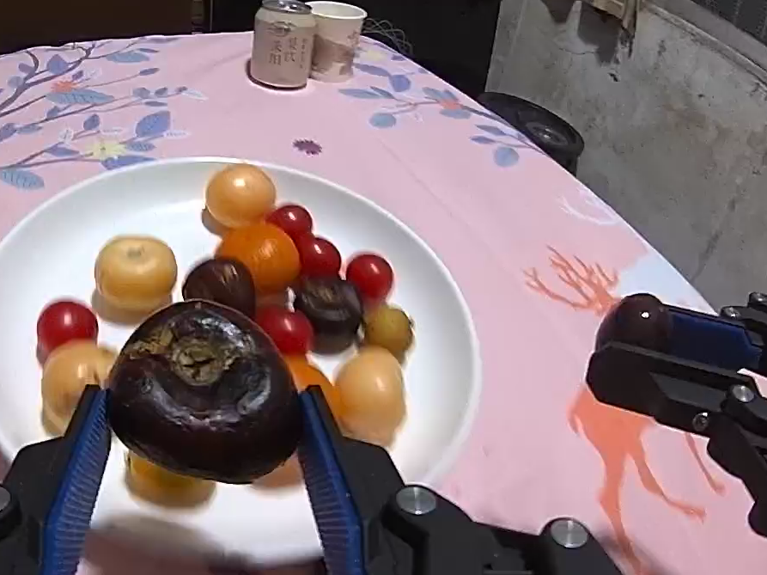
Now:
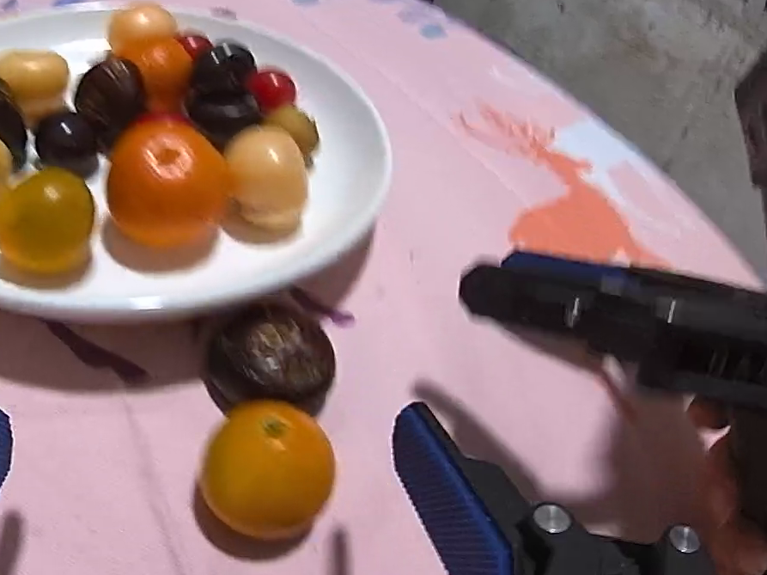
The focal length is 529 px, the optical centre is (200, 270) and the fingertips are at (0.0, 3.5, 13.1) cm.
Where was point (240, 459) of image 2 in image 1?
out of view
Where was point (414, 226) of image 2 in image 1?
[491, 420]
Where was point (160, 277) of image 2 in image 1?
[274, 495]
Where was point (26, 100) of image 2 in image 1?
[137, 298]
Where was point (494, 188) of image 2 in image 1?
[561, 353]
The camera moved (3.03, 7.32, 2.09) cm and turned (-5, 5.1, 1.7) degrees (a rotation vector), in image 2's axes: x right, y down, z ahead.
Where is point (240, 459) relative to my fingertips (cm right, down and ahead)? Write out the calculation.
Same point in image 1: out of view, so can't triangulate
Depth by eye ≈ 12.8 cm
Right of the camera ≈ 1.0 cm
Down from the camera ≈ 4.8 cm
Offset = (right, down, depth) − fingertips = (1.0, 4.8, 12.8) − (0.0, 3.5, 13.1) = (1.0, 1.3, -0.3) cm
Is that point where the fingertips would close? maybe
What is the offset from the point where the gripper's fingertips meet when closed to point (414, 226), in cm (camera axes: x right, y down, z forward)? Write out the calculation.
Same point in image 1: (491, 420)
Lens distortion: too large to triangulate
Depth by eye ≈ 24.8 cm
Right of the camera ≈ 10.7 cm
Down from the camera ≈ -2.2 cm
Offset = (right, down, depth) − fingertips = (10.7, -2.2, 24.8) − (0.0, 3.5, 13.1) = (10.7, -5.7, 11.7) cm
Is that point where the fingertips would close? no
